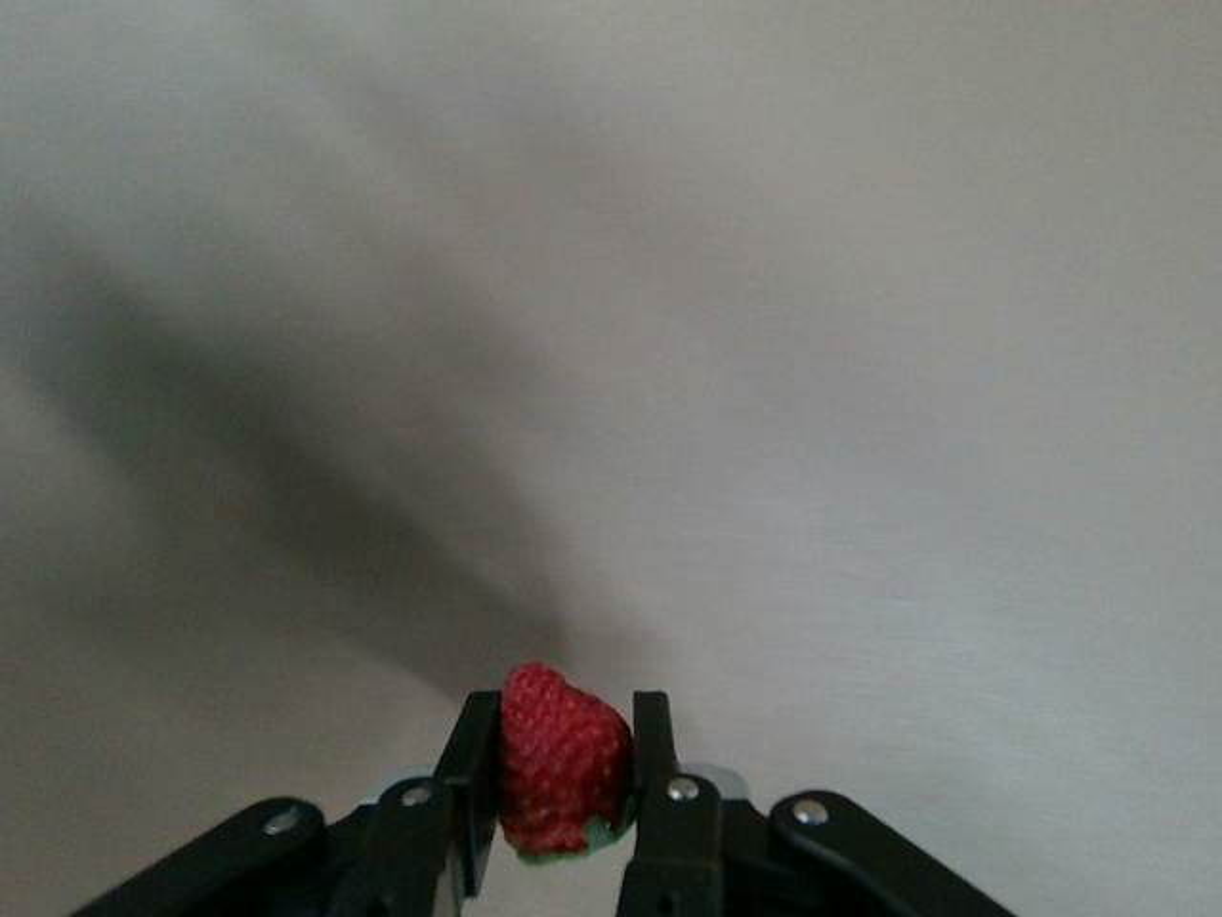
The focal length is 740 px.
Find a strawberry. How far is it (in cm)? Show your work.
Pixel: (558, 759)
Opposite edges: (567, 679), (567, 858)
Size in pixels = 858 - 679 = 179 px
Physical size ~ 3.2 cm
Depth = focal length * physical size / size in pixels = 740 * 3.2 / 179 = 13.2 cm
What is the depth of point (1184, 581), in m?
0.201
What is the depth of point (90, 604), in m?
0.190
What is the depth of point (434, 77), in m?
0.196
